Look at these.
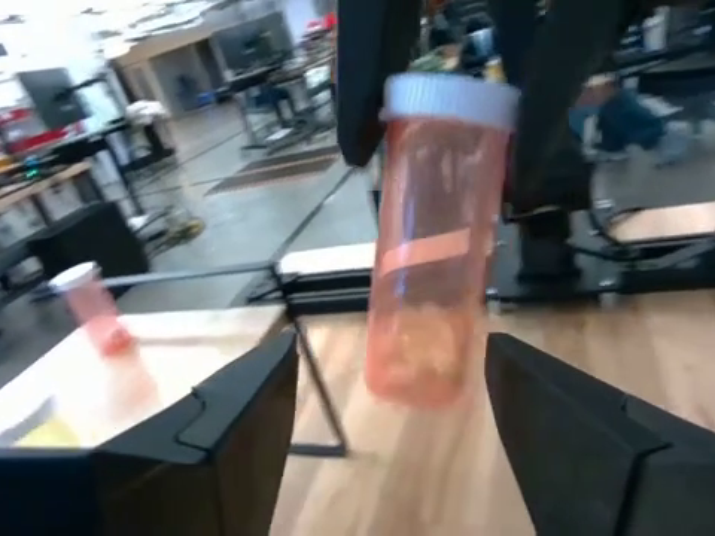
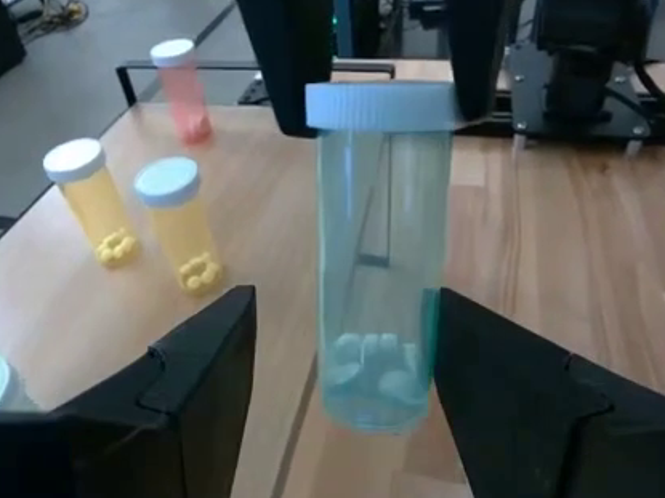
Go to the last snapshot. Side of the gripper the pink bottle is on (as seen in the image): left
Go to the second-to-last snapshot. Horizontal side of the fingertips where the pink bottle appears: left
